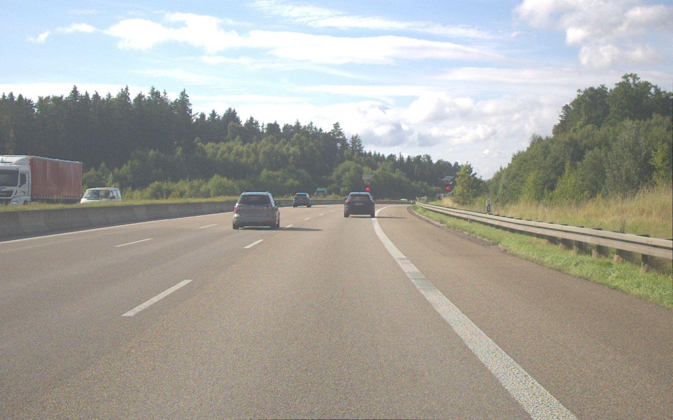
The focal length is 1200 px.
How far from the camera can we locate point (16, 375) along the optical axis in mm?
9685

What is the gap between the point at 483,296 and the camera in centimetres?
1729

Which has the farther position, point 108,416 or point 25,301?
point 25,301

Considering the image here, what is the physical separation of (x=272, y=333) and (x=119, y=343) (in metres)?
1.70

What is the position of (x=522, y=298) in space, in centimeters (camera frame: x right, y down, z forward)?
(270, 132, 1725)

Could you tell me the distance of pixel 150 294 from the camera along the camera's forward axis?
56.7 ft

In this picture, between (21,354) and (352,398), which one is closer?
(352,398)

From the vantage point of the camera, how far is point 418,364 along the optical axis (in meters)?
10.7

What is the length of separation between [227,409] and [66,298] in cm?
881

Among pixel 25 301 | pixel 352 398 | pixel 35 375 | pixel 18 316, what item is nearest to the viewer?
pixel 352 398

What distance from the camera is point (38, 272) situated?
21368 millimetres

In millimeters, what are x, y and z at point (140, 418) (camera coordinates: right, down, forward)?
(-1288, 1408, 7991)

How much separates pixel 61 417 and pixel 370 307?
7.96 m

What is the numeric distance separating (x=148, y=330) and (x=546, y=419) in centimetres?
593

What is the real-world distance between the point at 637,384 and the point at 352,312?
19.5ft

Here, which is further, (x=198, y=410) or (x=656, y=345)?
(x=656, y=345)

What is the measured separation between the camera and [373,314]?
14.7m

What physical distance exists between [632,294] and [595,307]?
2.20m

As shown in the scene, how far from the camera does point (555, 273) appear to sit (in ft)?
73.6

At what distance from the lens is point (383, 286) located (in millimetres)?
19127

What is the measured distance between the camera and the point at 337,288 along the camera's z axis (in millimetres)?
18576

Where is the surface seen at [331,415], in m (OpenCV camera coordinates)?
(-0.02, 1.40, 8.02)

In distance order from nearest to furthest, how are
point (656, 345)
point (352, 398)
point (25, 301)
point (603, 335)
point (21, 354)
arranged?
point (352, 398)
point (21, 354)
point (656, 345)
point (603, 335)
point (25, 301)
